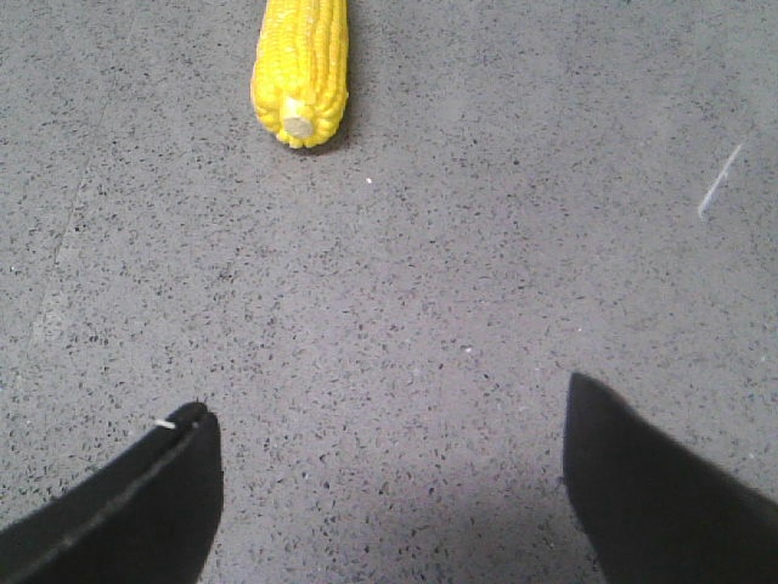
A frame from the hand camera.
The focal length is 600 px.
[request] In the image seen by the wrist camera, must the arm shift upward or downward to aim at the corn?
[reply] Up
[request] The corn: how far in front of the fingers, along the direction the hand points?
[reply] 22.6 centimetres
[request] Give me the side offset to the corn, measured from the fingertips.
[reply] 4.8 centimetres left
